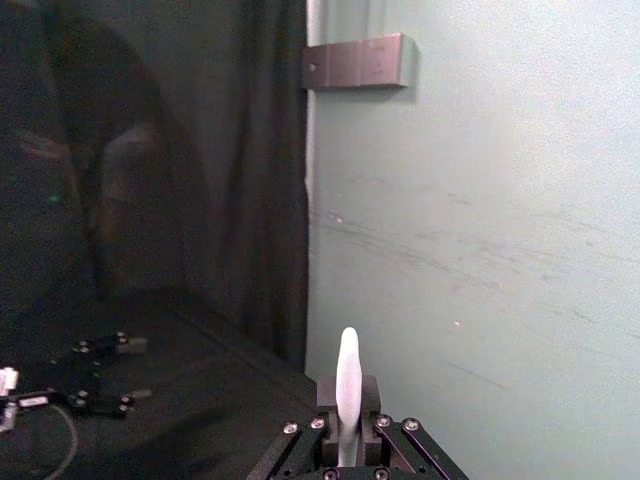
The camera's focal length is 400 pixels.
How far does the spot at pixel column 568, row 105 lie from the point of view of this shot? Maybe 23 inches.
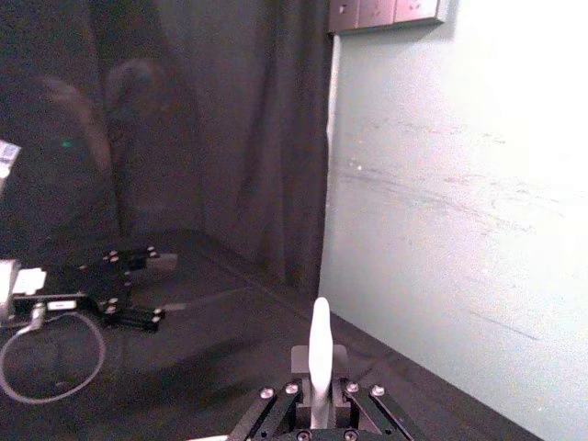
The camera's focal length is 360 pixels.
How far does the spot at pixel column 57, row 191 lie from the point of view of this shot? Maybe 28 inches.
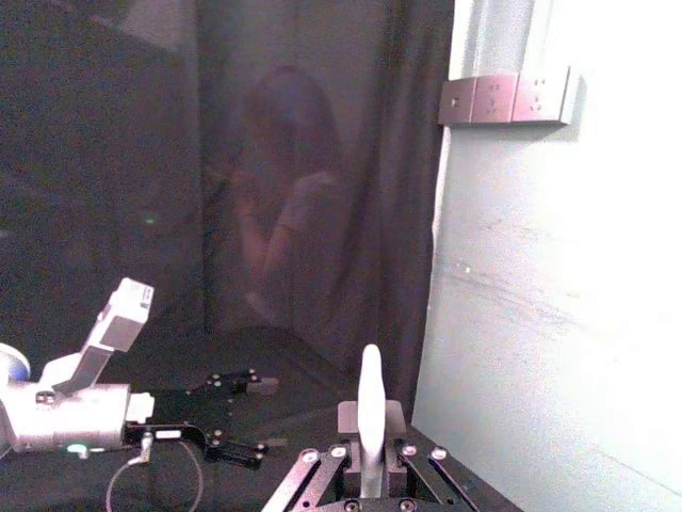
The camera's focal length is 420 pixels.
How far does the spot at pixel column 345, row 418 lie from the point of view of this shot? Maybe 6 inches.
